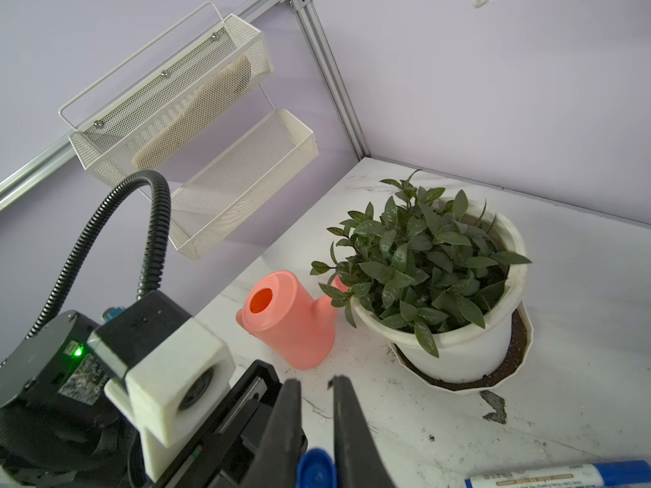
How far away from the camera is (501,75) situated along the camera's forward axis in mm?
375

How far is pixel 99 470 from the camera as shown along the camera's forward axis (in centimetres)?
17.3

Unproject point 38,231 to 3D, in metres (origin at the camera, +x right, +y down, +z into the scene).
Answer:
(-0.530, -0.021, 0.482)

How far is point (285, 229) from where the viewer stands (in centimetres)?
75.6

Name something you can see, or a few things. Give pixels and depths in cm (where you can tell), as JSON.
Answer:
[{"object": "pink watering can", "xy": [288, 316], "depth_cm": 35.8}, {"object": "potted plant", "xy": [431, 275]}]

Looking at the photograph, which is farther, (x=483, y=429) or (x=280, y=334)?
(x=280, y=334)

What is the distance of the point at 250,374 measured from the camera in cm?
17.8

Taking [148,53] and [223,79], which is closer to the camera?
[223,79]

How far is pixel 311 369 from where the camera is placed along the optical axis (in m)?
0.425

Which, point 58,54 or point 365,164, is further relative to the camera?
point 365,164

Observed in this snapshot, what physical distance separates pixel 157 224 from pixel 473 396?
34.9 centimetres

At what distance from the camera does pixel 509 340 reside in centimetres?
31.6

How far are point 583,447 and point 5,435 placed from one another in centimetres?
41.5

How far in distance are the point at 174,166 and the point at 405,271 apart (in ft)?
1.704

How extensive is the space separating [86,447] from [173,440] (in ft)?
0.370

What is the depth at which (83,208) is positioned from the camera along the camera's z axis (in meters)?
0.503

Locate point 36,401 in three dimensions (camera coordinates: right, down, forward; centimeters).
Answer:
(-14.8, 7.5, 13.5)

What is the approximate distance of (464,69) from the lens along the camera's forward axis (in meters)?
0.407
